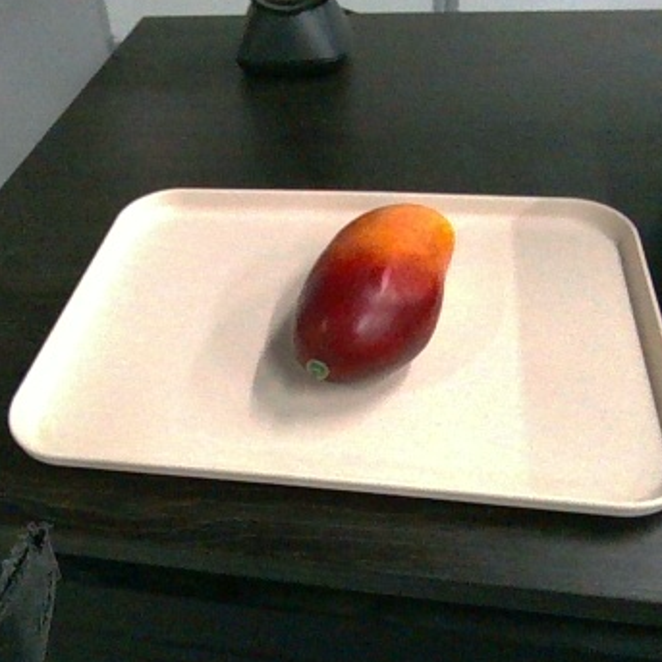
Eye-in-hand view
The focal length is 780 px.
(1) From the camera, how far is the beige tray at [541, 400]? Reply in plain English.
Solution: Around 36 cm.
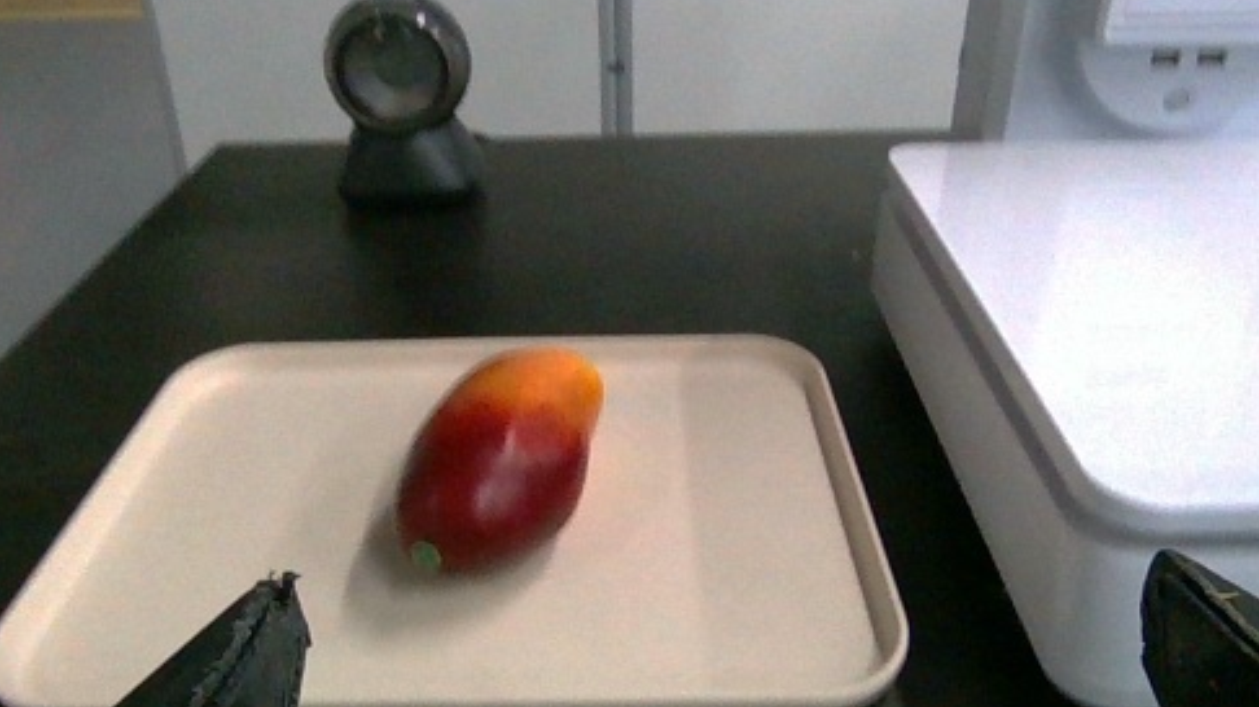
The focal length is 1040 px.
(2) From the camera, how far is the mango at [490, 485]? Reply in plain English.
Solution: Around 36 cm.
